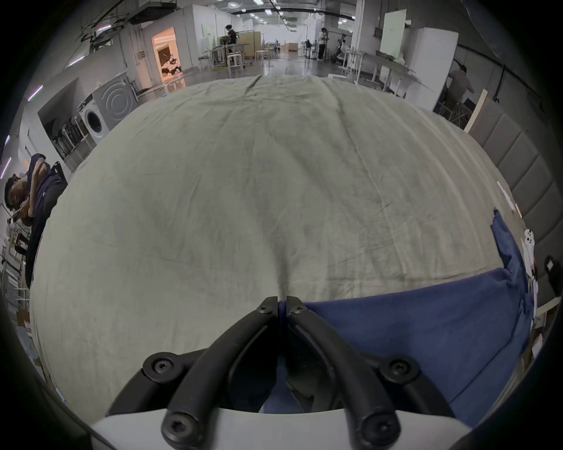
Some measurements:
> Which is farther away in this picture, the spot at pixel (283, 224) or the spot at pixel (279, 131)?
spot at pixel (279, 131)
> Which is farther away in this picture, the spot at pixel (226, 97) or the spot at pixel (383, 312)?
spot at pixel (226, 97)
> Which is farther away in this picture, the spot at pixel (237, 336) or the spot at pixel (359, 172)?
spot at pixel (359, 172)
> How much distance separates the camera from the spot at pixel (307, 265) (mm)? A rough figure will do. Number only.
132
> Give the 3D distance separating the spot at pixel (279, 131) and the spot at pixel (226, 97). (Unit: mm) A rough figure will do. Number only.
261
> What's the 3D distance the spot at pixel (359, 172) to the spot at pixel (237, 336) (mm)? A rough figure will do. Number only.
205
